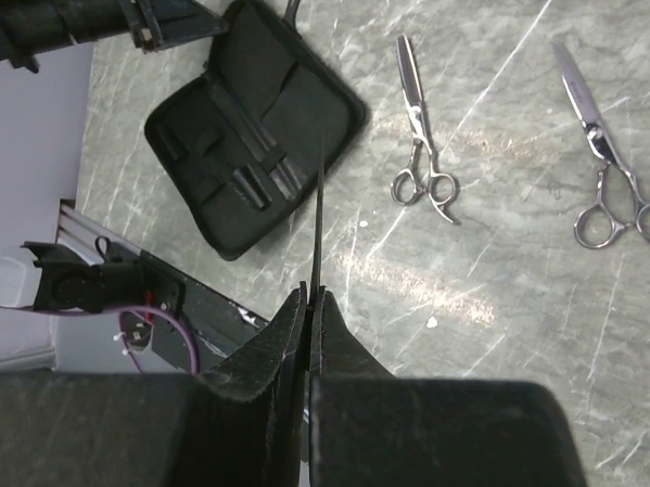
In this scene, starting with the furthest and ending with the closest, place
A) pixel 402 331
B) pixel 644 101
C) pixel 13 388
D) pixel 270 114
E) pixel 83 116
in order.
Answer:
1. pixel 83 116
2. pixel 270 114
3. pixel 402 331
4. pixel 644 101
5. pixel 13 388

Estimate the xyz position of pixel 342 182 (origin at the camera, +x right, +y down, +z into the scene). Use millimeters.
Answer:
(17, -58, 406)

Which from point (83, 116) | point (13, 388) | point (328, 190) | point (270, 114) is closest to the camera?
point (13, 388)

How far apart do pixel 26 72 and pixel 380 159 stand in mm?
642

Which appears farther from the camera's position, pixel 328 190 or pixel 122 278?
pixel 122 278

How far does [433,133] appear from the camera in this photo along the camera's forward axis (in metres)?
0.351

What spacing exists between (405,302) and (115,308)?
40.4cm

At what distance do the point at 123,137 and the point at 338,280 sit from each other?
44.7cm

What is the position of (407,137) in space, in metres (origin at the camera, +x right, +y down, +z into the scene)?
(0.071, -0.091, 0.366)

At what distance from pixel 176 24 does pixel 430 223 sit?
0.337 m

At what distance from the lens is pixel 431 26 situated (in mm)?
352

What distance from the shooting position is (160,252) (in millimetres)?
595

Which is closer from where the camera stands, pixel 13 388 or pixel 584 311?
pixel 13 388

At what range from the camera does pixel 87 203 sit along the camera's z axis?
28.59 inches

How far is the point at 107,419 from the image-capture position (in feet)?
0.104

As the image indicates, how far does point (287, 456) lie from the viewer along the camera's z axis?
0.216 feet

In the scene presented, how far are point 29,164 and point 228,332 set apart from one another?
50.9cm

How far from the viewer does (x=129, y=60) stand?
636mm

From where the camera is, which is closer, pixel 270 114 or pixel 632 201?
pixel 632 201

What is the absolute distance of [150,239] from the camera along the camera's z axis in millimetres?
609

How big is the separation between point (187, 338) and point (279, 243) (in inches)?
7.60

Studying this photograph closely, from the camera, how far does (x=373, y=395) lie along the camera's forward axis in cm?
3.2

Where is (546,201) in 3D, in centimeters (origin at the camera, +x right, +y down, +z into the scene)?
(15.8, -3.0, 30.1)
